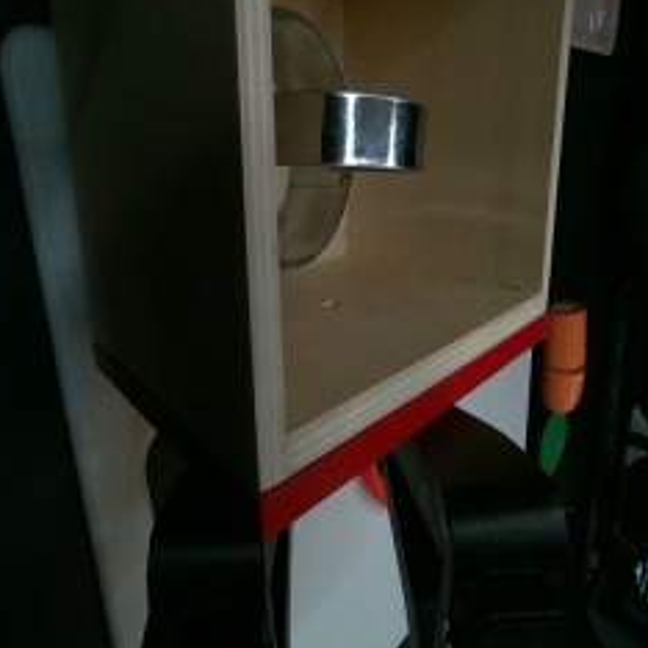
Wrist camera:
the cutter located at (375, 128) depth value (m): 0.10
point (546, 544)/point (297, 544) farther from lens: point (297, 544)
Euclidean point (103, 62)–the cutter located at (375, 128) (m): 0.06
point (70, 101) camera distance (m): 0.10
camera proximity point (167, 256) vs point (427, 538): point (167, 256)
